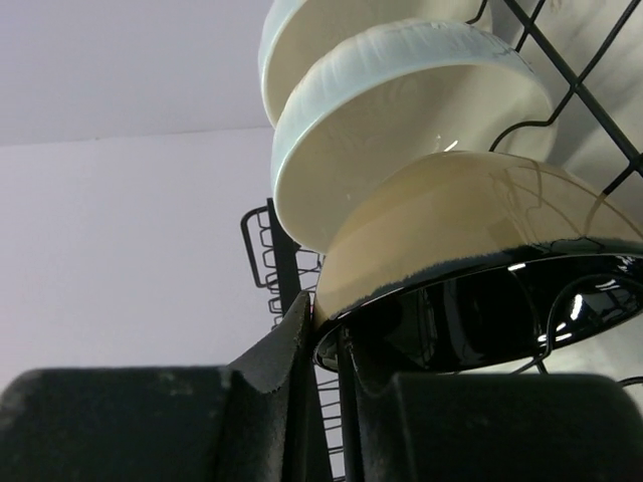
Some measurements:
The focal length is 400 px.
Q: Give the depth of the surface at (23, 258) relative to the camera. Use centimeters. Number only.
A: 59.1
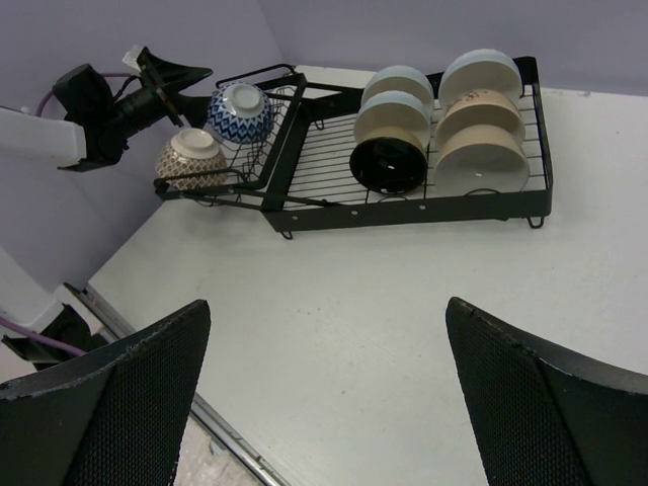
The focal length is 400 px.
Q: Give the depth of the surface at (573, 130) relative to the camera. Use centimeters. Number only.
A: 57.6
